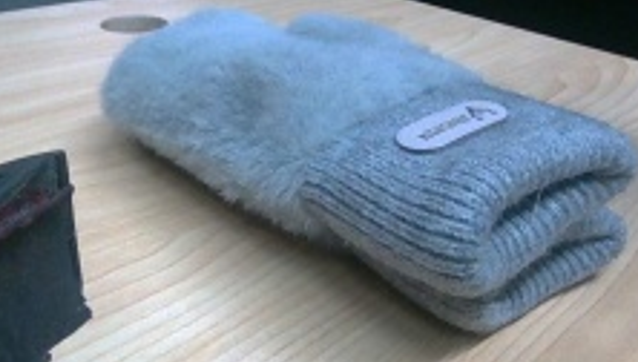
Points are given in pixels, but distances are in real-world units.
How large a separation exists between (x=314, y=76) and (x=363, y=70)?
1.8 centimetres

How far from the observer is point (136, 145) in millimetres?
292

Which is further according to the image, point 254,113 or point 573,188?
point 254,113

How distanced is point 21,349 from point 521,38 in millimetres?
473

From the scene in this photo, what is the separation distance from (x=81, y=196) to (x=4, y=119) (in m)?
0.095

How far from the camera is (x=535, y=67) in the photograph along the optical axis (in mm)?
423

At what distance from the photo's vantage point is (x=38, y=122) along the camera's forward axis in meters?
0.306

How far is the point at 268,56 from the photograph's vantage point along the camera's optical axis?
0.234 meters

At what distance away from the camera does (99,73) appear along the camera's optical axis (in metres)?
0.372

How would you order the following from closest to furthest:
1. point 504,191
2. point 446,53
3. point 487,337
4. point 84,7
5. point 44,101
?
point 504,191, point 487,337, point 44,101, point 446,53, point 84,7

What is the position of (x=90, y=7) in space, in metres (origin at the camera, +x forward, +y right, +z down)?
(0.500, -0.186, -0.142)

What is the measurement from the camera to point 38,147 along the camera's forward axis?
0.931ft

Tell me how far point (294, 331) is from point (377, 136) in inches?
2.54

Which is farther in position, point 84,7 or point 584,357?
point 84,7

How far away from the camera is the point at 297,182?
0.201 meters

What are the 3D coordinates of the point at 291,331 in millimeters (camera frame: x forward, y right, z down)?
(188, -8, 45)

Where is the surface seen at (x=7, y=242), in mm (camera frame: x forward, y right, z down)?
(71, -36, 7)

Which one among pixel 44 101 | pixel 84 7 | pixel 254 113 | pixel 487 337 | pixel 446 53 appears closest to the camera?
pixel 487 337

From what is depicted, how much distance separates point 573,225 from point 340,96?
3.42 inches

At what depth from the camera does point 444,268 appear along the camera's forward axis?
16.3cm

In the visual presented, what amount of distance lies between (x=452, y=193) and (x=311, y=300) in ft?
0.205

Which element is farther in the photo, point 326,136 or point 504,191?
point 326,136

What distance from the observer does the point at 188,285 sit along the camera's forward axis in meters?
0.204
